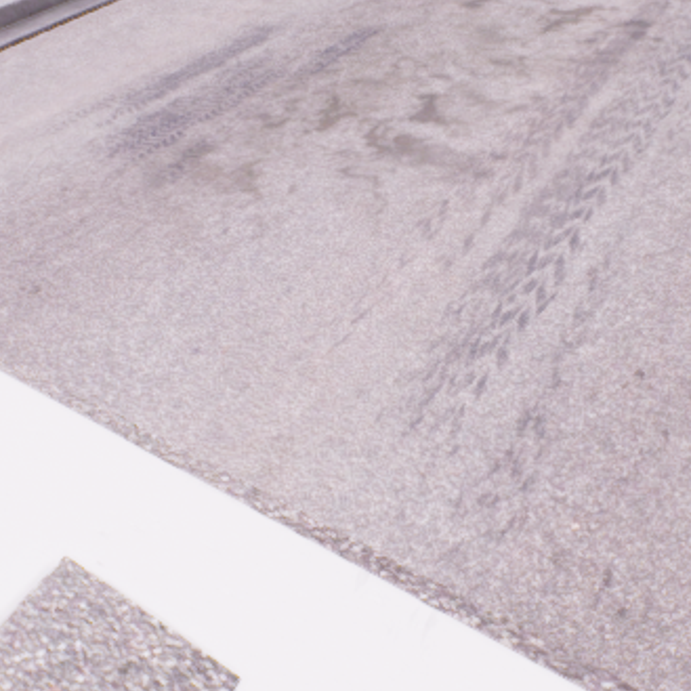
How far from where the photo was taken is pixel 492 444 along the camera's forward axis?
2591 millimetres

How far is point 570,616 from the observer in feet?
6.94

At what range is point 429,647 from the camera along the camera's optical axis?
2.14 m

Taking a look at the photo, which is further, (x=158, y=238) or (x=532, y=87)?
(x=532, y=87)

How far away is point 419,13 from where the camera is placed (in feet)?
19.6

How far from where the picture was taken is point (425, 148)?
4222 millimetres

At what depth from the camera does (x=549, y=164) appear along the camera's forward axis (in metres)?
3.86

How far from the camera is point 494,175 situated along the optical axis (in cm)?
387

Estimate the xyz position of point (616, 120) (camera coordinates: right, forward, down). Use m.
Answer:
(1.78, 4.10, -1.48)

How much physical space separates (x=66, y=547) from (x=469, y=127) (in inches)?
130

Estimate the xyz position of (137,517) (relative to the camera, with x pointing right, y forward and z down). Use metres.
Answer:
(-0.75, 2.67, 0.61)

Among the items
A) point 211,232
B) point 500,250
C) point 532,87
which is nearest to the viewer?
point 500,250

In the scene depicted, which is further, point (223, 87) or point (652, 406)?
point (223, 87)

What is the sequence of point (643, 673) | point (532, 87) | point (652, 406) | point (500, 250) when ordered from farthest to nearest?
point (532, 87)
point (500, 250)
point (652, 406)
point (643, 673)

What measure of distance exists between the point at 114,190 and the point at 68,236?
19.6 inches

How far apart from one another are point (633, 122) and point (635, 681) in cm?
334

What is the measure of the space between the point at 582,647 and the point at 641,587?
0.90ft

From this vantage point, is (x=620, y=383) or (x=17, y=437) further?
(x=17, y=437)

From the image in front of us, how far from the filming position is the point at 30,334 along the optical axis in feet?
11.6

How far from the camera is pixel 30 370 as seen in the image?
334 centimetres

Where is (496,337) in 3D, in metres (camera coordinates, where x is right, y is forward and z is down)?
(0.69, 2.97, -0.05)

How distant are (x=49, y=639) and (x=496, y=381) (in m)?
1.81

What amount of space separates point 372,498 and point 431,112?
3033mm
